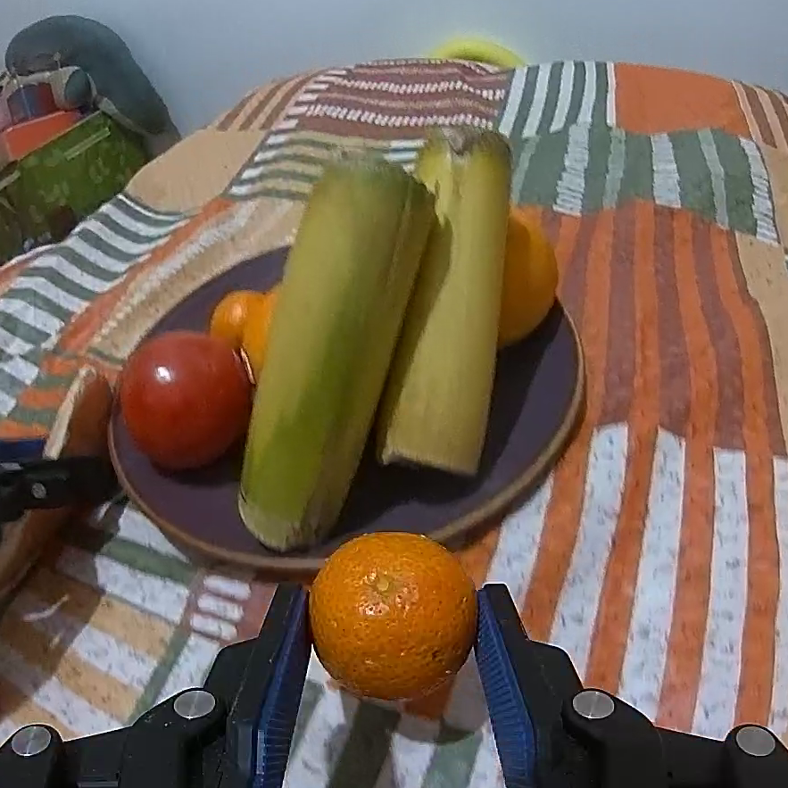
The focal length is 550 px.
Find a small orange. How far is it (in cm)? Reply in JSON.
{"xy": [391, 613], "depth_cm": 10.3}
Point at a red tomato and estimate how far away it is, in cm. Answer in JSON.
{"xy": [186, 399], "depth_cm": 17.6}
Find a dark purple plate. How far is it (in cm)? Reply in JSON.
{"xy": [538, 430], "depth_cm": 18.2}
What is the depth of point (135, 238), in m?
0.376
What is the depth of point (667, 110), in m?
0.334
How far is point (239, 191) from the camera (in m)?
0.397
